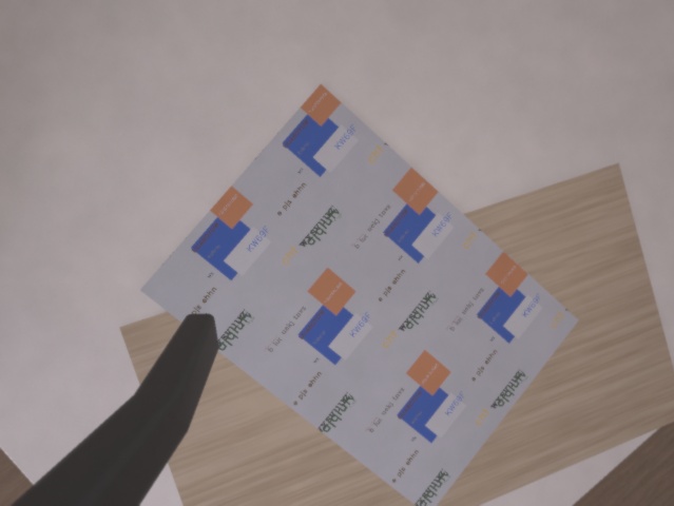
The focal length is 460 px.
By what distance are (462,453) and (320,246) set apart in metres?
0.212

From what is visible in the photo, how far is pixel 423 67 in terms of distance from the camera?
37.6 centimetres

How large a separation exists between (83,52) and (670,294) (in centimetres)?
52.5

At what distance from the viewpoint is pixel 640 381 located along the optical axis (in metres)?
0.414

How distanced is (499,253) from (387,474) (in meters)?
0.205

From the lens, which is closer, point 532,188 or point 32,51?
point 32,51

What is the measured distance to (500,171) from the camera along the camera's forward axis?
0.389 m

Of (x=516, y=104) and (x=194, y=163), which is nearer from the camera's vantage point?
(x=194, y=163)

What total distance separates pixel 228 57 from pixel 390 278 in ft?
0.698

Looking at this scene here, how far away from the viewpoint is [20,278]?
0.333 m

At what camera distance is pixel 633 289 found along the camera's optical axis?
1.348 feet

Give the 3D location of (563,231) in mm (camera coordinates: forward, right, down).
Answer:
(399, 196, -19)

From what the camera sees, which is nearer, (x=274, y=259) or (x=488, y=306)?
(x=274, y=259)

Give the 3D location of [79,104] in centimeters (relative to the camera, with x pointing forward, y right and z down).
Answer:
(33.6, -18.7, -10.8)

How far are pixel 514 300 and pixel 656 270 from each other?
14.0 cm

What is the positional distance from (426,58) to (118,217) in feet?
0.890

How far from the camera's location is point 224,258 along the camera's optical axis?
0.354 m

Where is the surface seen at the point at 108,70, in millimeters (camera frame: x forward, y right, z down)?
(338, -167, -134)

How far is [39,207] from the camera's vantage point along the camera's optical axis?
333 mm

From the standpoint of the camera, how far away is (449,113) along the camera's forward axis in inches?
14.97

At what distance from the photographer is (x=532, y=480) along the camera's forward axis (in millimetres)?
400
